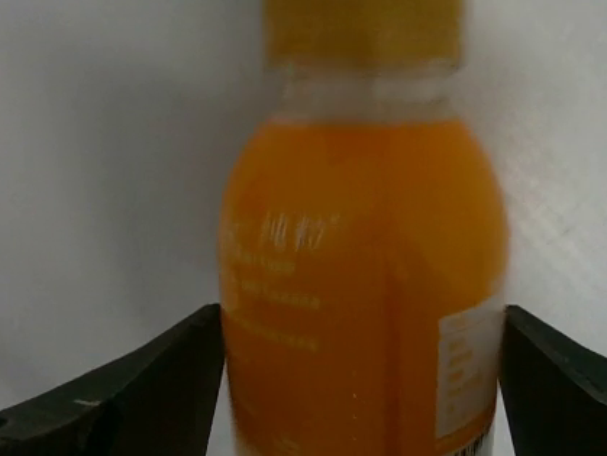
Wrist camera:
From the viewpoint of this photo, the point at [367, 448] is 0.107 m away.
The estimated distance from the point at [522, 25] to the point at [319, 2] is 0.068 m.
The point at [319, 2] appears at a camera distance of 0.104 m.
